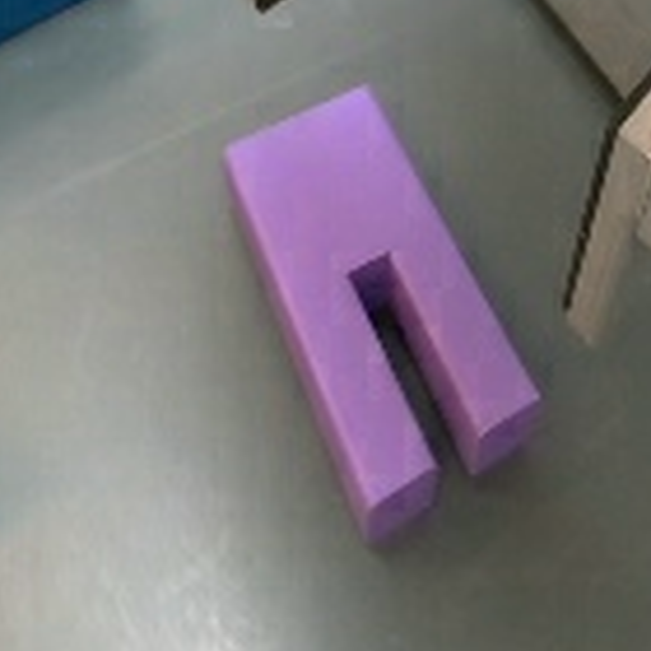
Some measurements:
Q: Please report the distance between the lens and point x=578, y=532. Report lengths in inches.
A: 7.7 inches
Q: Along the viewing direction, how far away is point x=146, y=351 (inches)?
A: 8.8 inches
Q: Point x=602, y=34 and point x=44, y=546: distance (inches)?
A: 8.9 inches
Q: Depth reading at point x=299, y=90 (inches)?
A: 10.6 inches
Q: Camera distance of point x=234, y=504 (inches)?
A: 8.0 inches
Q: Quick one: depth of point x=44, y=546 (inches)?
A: 7.9 inches
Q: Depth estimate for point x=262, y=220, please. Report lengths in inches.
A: 8.6 inches
